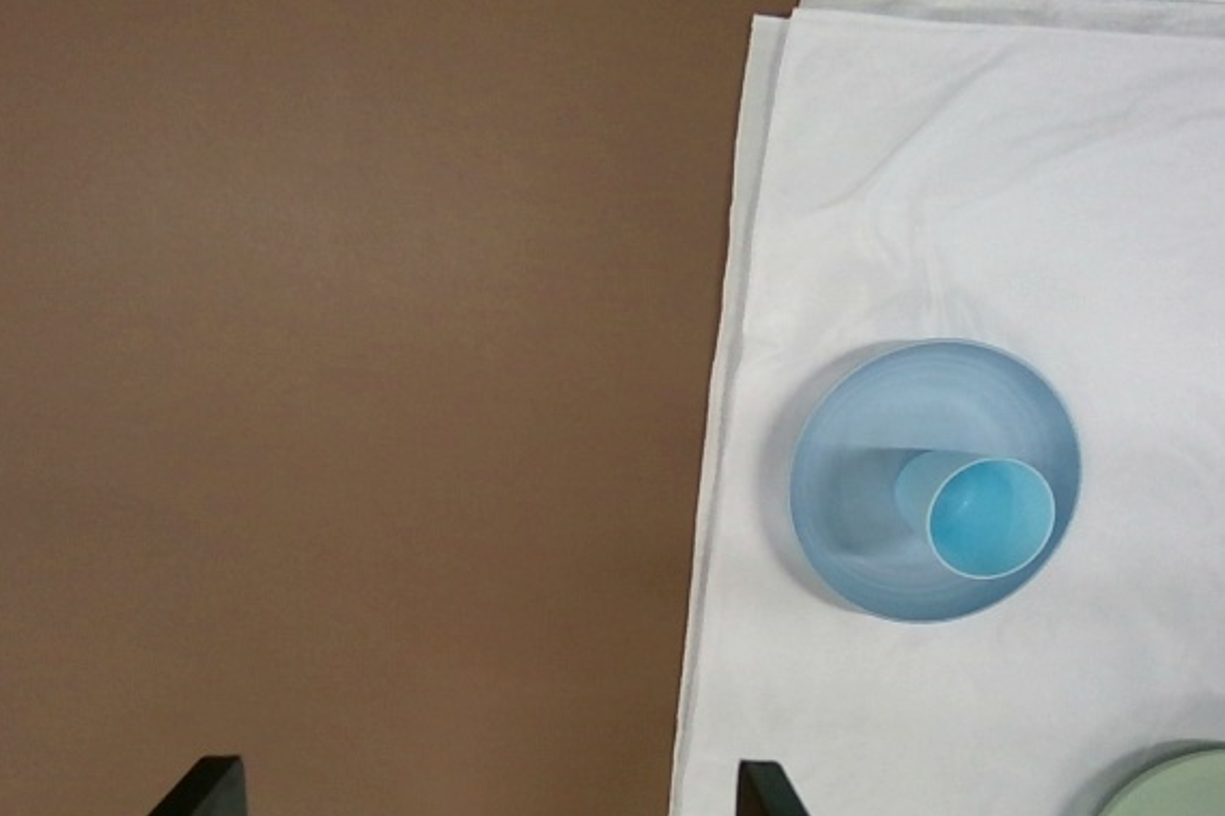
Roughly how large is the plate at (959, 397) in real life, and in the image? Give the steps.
Actual size ≈ 19.9 cm
Edge pixels: (791, 481), (1079, 481)
Size in the image = 1079 - 791 = 288 px
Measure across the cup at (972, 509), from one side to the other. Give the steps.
Actual size ≈ 8.1 cm
Edge pixels: (964, 575), (980, 457)
Size in the image = sqrt((980 - 964)^2 + (575 - 457)^2) = 119 px
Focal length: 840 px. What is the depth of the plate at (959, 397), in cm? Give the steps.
Distance from the camera = focal length * actual size / size in the image = 840 * 19.9 / 288 = 58.0 cm
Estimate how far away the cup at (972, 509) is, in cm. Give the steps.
Distance from the camera = focal length * actual size / size in the image = 840 * 8.1 / 119 = 57.2 cm
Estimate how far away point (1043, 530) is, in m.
0.524
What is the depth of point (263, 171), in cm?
57.4
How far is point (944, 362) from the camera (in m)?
0.571
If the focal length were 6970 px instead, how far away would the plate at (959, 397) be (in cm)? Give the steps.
Distance from the camera = focal length * actual size / size in the image = 6970 * 19.9 / 288 = 481.6 cm
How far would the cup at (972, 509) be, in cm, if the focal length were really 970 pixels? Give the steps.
Distance from the camera = focal length * actual size / size in the image = 970 * 8.1 / 119 = 66.0 cm
